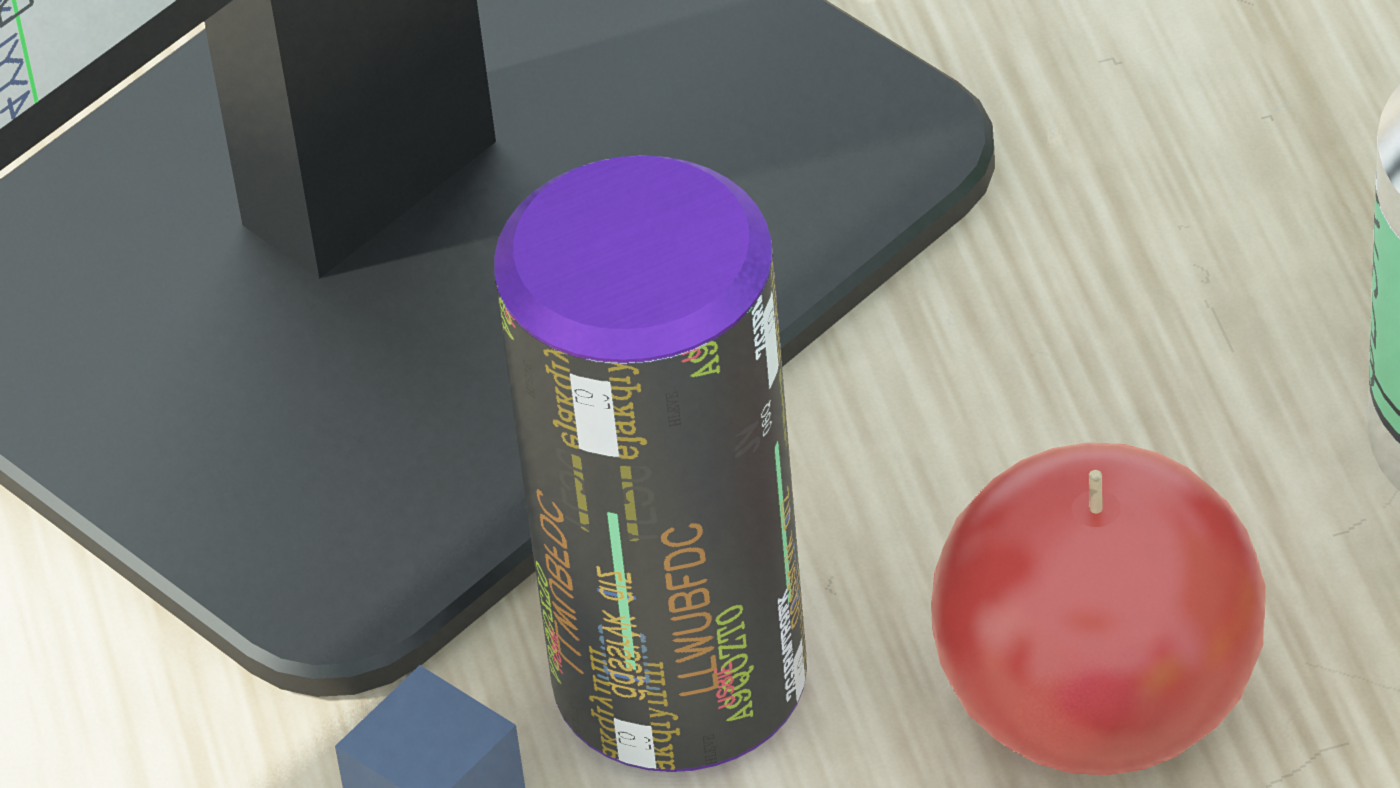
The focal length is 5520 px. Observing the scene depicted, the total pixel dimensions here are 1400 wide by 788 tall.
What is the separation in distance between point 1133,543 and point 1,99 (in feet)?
0.785

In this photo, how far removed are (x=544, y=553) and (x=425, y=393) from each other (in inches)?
4.18

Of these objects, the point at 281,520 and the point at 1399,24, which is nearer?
the point at 281,520

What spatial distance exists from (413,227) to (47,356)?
8.6 cm

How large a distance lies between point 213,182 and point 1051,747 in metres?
0.257

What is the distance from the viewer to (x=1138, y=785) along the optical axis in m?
1.121

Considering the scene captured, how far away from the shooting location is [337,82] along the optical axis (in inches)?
46.64

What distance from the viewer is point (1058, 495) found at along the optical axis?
3.586 feet

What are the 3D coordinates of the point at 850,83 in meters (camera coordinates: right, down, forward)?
(0.034, -0.070, 1.245)

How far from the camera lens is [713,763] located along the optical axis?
3.692 feet

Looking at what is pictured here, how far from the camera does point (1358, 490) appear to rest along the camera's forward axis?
1.169m

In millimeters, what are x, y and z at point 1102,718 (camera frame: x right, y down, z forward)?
(79, 64, 1086)

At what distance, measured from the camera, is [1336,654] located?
114.0cm

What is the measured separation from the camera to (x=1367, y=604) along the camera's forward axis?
1.148 metres

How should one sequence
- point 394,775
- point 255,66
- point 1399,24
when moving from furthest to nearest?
1. point 1399,24
2. point 255,66
3. point 394,775

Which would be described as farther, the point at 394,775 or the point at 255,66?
the point at 255,66

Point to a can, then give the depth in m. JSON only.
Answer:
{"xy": [655, 459], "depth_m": 1.053}

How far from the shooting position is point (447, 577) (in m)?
1.157
